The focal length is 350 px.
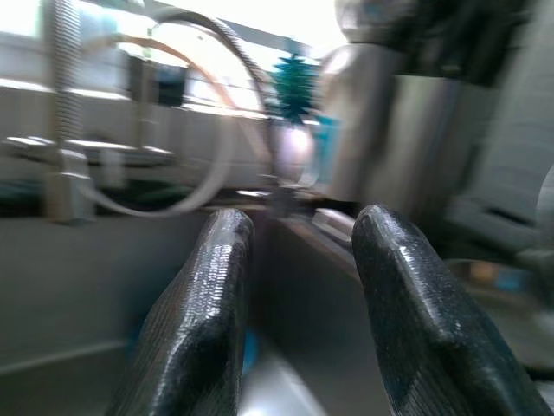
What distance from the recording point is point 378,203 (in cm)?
47.7

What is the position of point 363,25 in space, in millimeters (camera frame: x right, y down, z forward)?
(113, -240, 454)

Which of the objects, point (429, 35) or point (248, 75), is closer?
point (248, 75)

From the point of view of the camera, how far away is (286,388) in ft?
1.571

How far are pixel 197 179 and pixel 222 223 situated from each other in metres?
0.431

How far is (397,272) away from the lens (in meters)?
0.070

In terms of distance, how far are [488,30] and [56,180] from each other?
48.3 centimetres

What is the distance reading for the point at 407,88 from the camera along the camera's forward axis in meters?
0.441

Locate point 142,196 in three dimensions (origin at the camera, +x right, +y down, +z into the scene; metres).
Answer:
(-0.175, -0.012, 0.438)

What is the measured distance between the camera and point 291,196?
39.0 cm

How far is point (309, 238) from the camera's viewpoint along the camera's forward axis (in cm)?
46.3

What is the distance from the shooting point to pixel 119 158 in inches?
16.74

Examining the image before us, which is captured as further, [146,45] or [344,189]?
[344,189]

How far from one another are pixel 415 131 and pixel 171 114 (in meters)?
0.317

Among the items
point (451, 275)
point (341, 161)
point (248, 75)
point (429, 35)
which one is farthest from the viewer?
point (341, 161)

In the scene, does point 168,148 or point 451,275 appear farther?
point 168,148

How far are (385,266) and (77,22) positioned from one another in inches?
11.81

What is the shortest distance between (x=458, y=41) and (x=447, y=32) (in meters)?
0.016

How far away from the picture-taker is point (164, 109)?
0.447m

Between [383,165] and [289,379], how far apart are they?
1.091 ft

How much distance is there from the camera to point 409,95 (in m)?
0.438

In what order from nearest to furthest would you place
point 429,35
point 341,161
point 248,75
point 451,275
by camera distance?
point 451,275 < point 248,75 < point 429,35 < point 341,161

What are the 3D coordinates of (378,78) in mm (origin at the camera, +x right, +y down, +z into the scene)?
(135, -171, 461)
